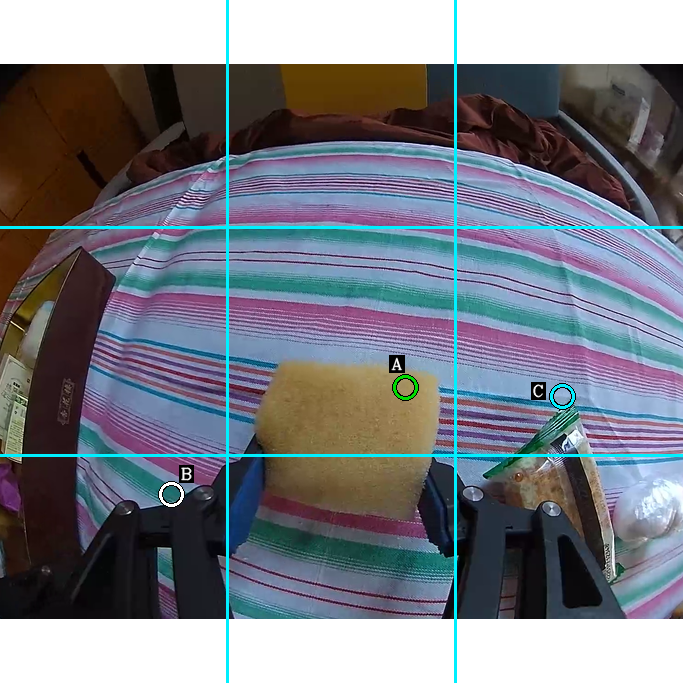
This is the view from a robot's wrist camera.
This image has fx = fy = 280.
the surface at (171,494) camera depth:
11.4 centimeters
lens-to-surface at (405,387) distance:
9.9 centimeters
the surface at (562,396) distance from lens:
11.7 centimeters
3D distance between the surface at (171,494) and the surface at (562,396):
21.9 centimeters
